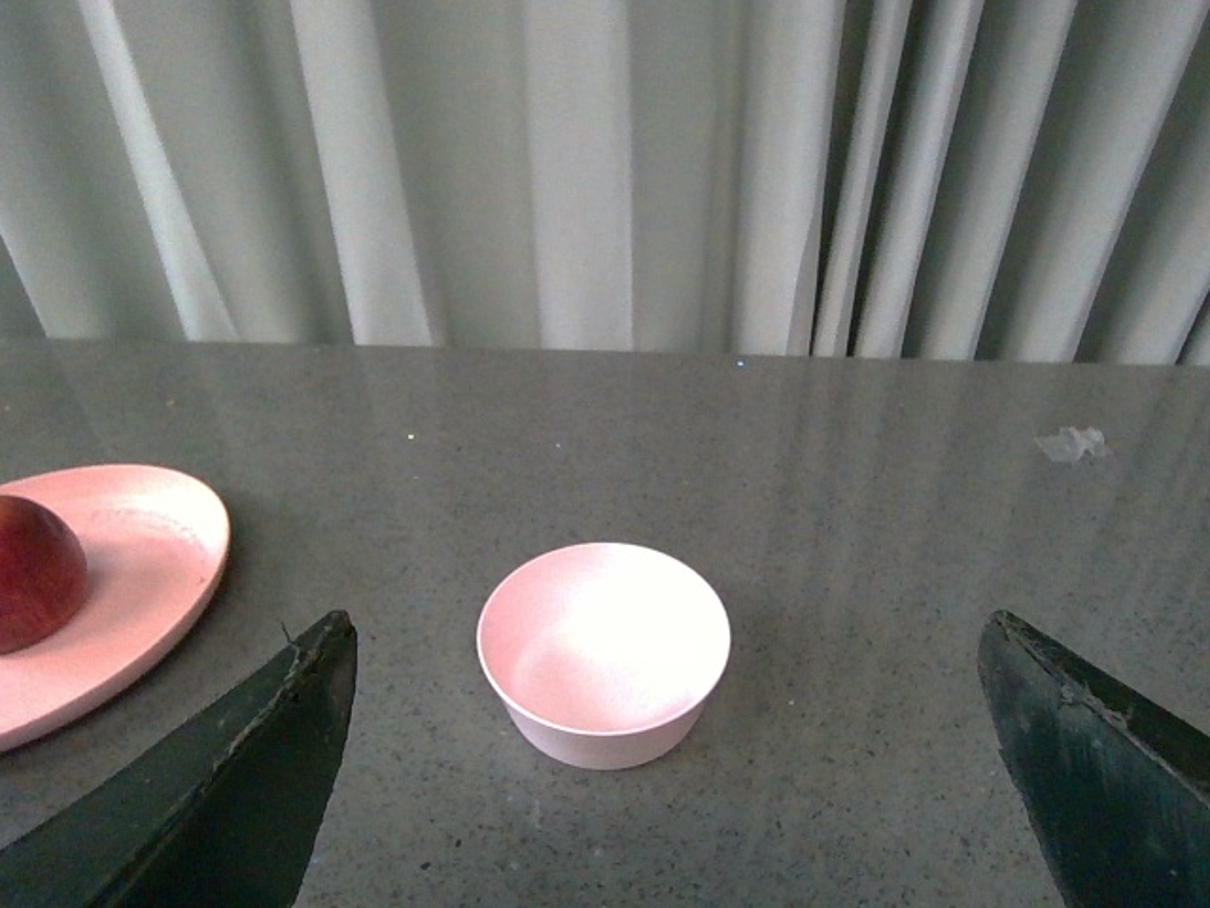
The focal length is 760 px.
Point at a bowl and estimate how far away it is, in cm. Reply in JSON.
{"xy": [602, 653], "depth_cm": 40.2}
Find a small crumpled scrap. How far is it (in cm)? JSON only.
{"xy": [1072, 445], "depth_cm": 58.4}
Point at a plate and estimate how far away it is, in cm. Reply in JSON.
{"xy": [133, 570], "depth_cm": 45.2}
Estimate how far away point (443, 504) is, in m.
0.519
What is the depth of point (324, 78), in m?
0.599
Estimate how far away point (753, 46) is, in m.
0.570
